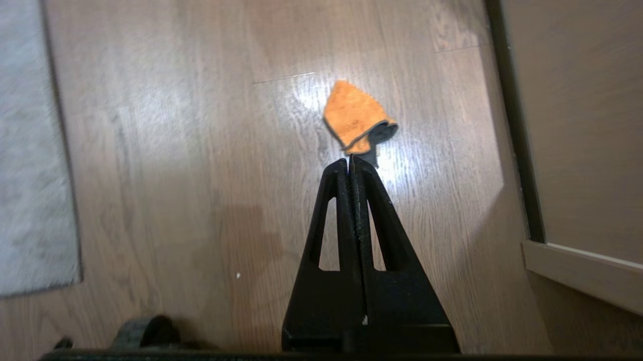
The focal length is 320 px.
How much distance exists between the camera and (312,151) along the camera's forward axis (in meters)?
0.666

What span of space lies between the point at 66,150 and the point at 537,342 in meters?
1.052

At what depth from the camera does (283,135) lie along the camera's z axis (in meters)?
0.666

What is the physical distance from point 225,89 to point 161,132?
15.9 cm

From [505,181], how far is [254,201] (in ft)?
1.728

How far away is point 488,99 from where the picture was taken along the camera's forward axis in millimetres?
683

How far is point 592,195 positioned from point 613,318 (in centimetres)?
36.7

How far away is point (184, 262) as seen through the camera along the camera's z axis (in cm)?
65.2

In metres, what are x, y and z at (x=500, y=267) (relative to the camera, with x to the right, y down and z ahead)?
(0.384, 0.196, 0.661)

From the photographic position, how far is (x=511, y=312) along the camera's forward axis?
2.151 feet

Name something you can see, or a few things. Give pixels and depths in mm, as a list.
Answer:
- cloth [353, 117]: 645 mm
- floor [176, 150]: 662 mm

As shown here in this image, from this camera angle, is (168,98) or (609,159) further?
(168,98)

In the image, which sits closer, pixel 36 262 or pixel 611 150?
pixel 611 150

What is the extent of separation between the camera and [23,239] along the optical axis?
0.637 metres

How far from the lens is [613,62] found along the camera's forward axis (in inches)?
17.00

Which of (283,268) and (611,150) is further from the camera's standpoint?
(283,268)

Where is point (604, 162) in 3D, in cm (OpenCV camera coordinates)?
(42.9, -1.7, 46.8)

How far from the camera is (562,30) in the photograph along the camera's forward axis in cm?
50.8
